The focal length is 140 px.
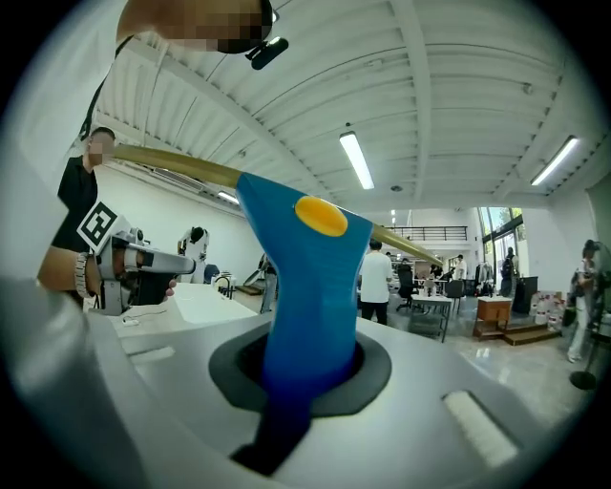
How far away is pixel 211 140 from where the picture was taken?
1842 mm

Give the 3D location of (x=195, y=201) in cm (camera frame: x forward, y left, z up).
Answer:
(354.5, 326.5, 110.9)

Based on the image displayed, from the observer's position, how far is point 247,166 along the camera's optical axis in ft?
8.44

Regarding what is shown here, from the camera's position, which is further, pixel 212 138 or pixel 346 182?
pixel 346 182

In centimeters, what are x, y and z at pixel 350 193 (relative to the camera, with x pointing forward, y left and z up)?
(317.1, -102.1, 107.4)

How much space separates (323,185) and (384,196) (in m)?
1.44

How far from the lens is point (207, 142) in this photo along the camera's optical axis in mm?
1869

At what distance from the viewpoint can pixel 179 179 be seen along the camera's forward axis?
269.0 cm

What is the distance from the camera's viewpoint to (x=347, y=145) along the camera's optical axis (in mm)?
1475

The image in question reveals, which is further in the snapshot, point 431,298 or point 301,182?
point 301,182

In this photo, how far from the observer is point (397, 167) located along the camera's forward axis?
2.04 meters

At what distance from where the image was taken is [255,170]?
2694 millimetres

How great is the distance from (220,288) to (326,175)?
274.7cm

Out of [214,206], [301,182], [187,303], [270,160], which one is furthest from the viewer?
[214,206]

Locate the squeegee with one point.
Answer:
(310, 287)

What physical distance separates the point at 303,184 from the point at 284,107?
1.79 m

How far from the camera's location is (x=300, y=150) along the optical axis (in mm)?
2062

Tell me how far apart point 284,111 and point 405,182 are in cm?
243.8
